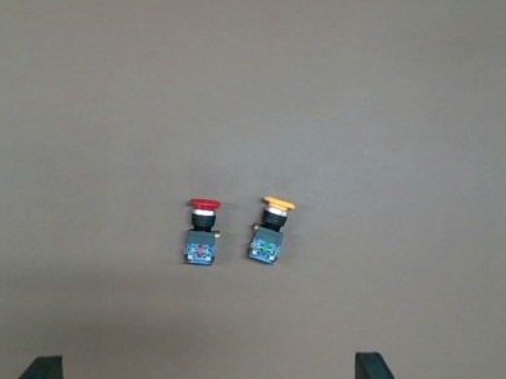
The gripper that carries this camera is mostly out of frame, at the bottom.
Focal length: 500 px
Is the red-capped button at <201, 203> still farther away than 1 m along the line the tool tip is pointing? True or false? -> false
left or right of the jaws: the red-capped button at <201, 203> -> left
